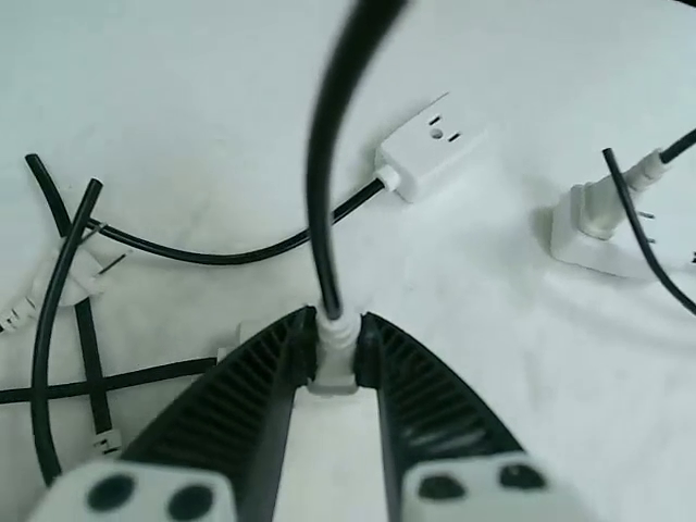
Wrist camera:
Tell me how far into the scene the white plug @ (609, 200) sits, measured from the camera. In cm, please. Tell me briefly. The range from the camera to the white plug @ (609, 200) is 19.3 cm.
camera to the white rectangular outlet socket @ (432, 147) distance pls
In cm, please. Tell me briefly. The camera is separated from the white rectangular outlet socket @ (432, 147) by 22.1 cm.
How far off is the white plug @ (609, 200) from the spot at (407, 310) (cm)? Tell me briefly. The distance of the spot at (407, 310) from the white plug @ (609, 200) is about 9.0 cm.
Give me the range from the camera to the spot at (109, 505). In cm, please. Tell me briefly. From the viewpoint of this photo, the spot at (109, 505) is 6.9 cm away.
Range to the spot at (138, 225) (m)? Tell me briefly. The camera sees the spot at (138, 225) at a depth of 0.204 m.
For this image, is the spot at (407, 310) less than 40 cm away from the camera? yes
